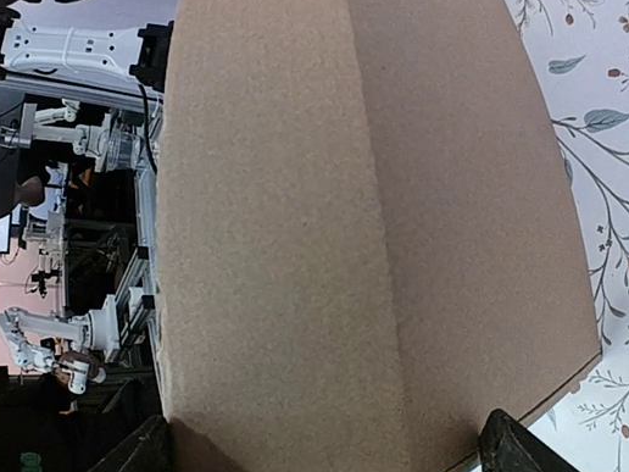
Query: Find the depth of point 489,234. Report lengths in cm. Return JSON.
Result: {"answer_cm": 11.8}
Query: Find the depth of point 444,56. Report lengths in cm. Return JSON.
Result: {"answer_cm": 13.1}
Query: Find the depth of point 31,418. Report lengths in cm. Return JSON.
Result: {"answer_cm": 82.6}
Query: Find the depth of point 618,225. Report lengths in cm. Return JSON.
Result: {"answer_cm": 18.9}
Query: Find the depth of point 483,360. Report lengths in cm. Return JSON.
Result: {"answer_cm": 10.0}
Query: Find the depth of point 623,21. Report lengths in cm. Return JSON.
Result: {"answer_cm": 17.9}
